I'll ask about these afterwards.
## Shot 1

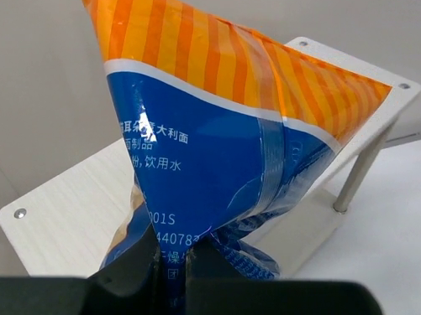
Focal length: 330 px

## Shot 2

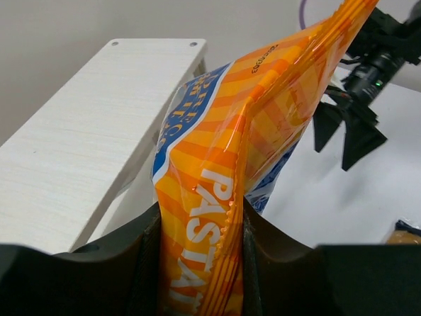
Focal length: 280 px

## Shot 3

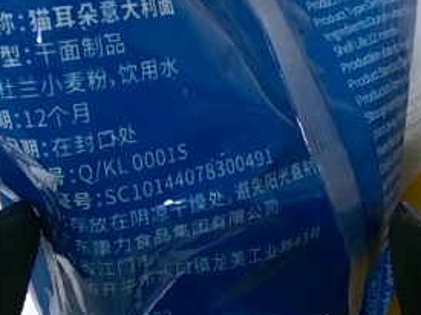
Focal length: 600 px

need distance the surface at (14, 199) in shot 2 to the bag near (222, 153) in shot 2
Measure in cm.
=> 31.2cm
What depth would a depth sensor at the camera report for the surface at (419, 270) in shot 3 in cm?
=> 11.8cm
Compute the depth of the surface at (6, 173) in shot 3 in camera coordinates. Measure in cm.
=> 12.6cm
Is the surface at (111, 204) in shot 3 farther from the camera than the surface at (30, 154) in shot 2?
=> No
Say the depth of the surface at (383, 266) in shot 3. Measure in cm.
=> 15.8cm
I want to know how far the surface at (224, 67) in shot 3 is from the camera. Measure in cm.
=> 12.7cm
